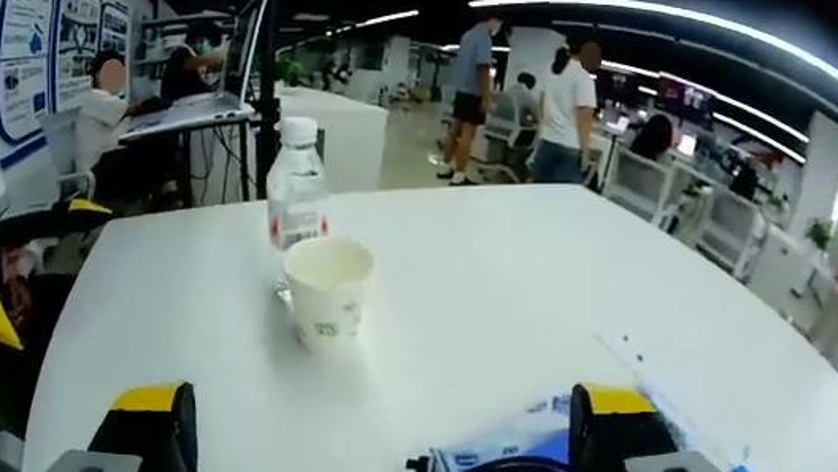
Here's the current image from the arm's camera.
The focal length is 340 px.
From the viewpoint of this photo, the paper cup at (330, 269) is 11 inches away.
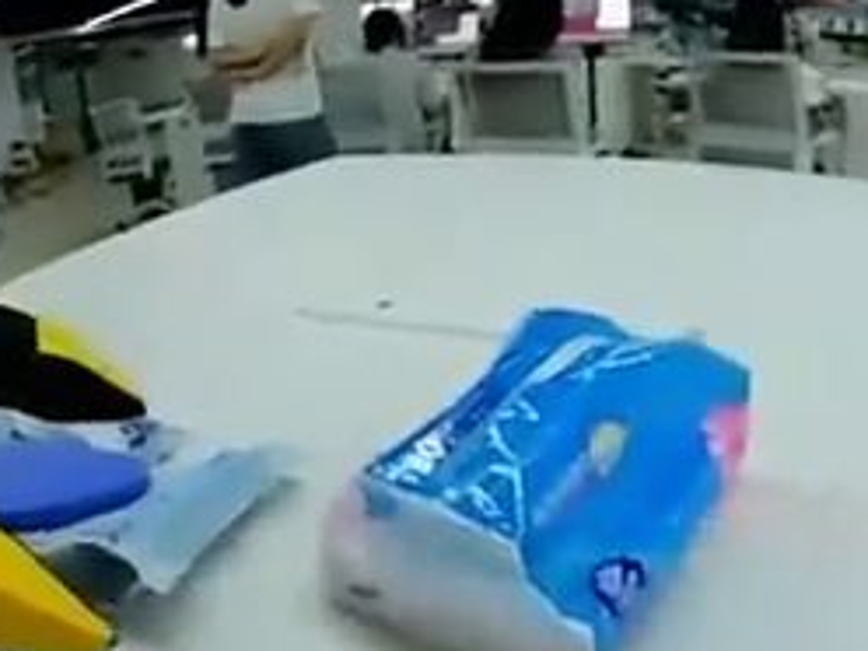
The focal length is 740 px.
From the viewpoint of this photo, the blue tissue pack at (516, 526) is 7 inches away.
